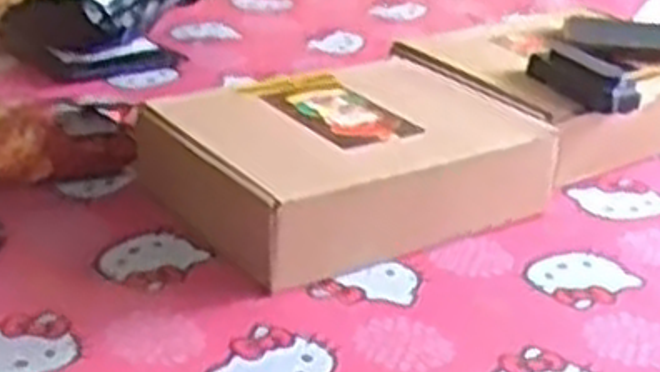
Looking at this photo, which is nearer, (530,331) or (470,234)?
(530,331)

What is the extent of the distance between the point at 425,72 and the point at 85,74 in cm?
33.7

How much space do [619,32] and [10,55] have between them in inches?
23.04

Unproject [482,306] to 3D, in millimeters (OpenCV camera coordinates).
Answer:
(105, 82, 851)

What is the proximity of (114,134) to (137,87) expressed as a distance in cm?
23.0

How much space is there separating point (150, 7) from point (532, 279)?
520 mm

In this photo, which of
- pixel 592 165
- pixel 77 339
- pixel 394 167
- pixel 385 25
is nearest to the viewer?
pixel 77 339

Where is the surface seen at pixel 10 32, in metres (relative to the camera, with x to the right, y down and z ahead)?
(-0.313, -0.150, 1.214)

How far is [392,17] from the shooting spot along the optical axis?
5.031ft

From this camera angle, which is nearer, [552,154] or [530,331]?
[530,331]

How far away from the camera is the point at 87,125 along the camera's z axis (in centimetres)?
98.2

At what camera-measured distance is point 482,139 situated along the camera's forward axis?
93.6 cm

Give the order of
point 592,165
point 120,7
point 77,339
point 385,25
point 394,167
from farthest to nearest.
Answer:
1. point 385,25
2. point 120,7
3. point 592,165
4. point 394,167
5. point 77,339

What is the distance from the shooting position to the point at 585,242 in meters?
0.951

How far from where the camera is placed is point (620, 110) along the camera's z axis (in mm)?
1027

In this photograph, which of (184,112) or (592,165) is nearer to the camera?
(184,112)

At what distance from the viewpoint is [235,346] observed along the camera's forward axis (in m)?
0.791

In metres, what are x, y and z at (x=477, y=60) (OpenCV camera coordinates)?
(0.129, -0.109, 1.078)

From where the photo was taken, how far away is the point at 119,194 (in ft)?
3.186

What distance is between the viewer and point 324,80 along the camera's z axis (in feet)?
3.355

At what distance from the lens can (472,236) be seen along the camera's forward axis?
0.948m

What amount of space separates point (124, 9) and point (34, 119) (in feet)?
0.925

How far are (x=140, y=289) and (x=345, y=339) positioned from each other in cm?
14.9
